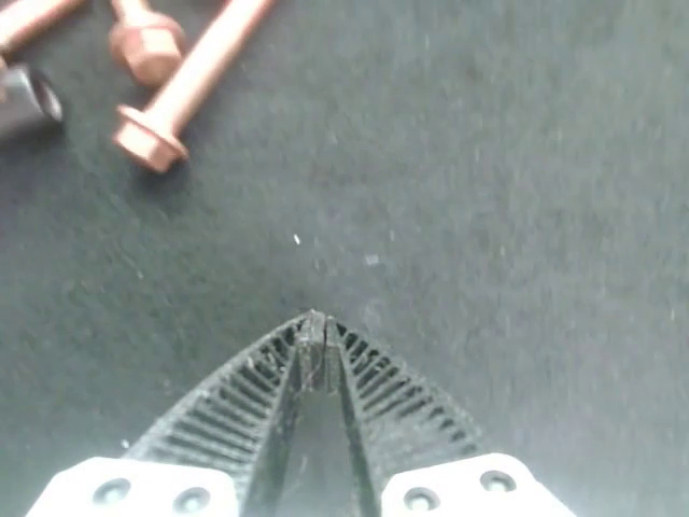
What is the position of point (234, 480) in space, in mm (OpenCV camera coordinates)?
(-17, 37, 79)

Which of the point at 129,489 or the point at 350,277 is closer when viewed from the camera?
the point at 129,489

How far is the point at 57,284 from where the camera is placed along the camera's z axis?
0.145 meters

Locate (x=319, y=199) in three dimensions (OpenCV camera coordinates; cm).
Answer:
(-0.6, -1.6, 14.9)

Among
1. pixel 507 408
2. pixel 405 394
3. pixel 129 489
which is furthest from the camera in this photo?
pixel 507 408

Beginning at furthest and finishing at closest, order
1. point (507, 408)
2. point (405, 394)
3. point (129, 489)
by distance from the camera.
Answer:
1. point (507, 408)
2. point (405, 394)
3. point (129, 489)

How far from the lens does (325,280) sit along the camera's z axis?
0.479ft

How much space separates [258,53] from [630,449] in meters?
0.162

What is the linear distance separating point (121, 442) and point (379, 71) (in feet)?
0.440

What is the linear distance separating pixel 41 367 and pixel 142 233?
0.157ft

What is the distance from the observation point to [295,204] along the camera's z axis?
0.488 ft

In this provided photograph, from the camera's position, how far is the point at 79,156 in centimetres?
14.9

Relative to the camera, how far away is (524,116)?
15.2cm

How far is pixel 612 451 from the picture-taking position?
14.1 centimetres

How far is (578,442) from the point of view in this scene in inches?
5.56

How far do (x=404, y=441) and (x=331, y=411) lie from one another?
56 mm

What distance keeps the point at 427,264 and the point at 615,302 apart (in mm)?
57

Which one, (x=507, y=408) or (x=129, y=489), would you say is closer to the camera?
(x=129, y=489)

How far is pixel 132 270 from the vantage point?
0.146 m

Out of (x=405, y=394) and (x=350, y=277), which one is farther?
(x=350, y=277)

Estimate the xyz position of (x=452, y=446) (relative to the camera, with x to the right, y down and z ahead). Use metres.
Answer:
(0.020, 0.034, 0.086)

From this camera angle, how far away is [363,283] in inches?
5.74
